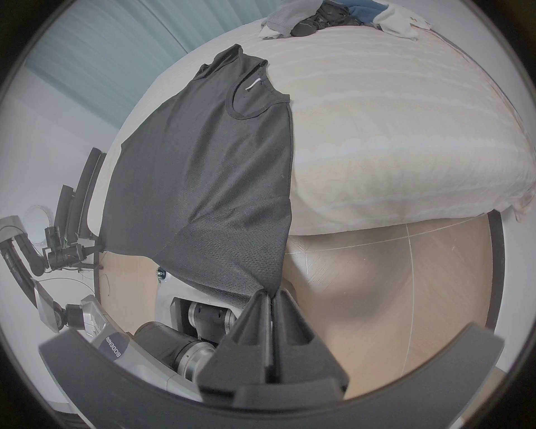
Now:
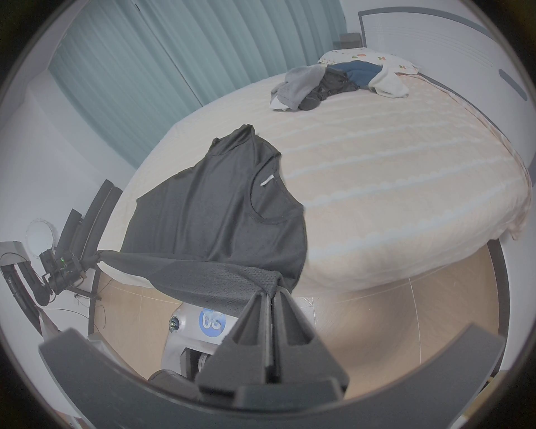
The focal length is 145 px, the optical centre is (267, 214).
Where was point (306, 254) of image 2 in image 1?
[292, 159]
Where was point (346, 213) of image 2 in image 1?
[342, 114]
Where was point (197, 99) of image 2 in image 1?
[183, 49]
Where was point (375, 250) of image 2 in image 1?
[382, 159]
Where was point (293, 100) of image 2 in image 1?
[285, 25]
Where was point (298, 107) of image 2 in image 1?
[290, 33]
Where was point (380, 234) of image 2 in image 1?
[387, 139]
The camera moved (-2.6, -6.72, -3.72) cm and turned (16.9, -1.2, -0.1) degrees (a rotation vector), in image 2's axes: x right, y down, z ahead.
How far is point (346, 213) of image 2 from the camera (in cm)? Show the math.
In image 1: (342, 114)
Lens distortion: too large to triangulate
Estimated depth ≈ 19.3 cm
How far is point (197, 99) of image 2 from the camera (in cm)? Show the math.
In image 1: (183, 49)
Lens distortion: too large to triangulate
Estimated depth ≈ 122.1 cm
